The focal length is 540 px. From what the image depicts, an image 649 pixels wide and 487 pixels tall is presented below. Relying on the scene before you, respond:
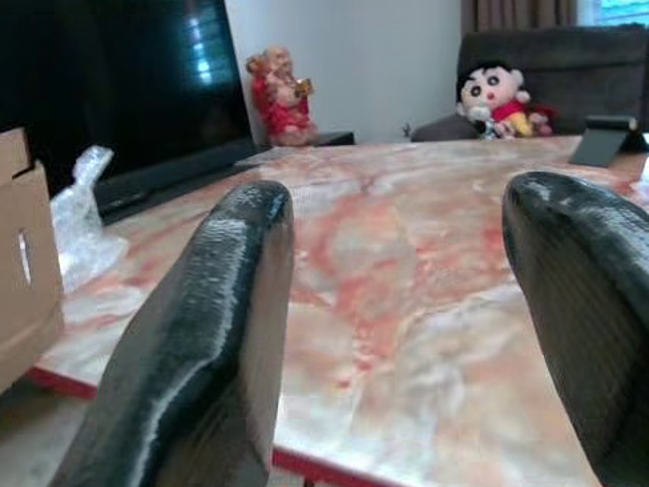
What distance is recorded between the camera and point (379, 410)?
32.7 centimetres

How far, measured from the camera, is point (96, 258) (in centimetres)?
63.9

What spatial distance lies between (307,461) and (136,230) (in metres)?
0.596

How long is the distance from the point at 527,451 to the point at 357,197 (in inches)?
21.81

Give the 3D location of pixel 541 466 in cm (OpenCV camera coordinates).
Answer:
(10.9, 11.2, 26.5)

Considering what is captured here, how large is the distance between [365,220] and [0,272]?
1.341ft

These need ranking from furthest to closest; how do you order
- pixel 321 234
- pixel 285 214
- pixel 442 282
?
1. pixel 321 234
2. pixel 442 282
3. pixel 285 214

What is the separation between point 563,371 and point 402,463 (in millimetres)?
226

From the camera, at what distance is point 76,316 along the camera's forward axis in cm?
54.4

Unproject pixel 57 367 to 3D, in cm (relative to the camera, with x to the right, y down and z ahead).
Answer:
(-21.7, 10.1, 44.9)

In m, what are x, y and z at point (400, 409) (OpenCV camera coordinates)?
(0.046, 0.100, 0.325)

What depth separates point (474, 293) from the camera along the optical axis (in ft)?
1.478

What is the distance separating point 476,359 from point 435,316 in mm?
71

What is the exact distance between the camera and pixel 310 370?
0.382 meters

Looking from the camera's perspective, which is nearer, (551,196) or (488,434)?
(551,196)

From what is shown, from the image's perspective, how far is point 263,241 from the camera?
0.071 meters

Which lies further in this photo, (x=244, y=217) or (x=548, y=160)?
(x=548, y=160)

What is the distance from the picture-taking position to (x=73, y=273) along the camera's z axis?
60.2 centimetres

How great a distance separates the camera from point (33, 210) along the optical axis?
0.410 metres

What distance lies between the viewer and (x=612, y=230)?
2.58 inches

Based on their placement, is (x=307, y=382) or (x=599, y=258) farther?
(x=307, y=382)

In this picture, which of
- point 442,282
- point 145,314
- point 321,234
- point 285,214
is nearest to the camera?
point 145,314

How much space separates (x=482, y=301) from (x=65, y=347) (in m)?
0.359
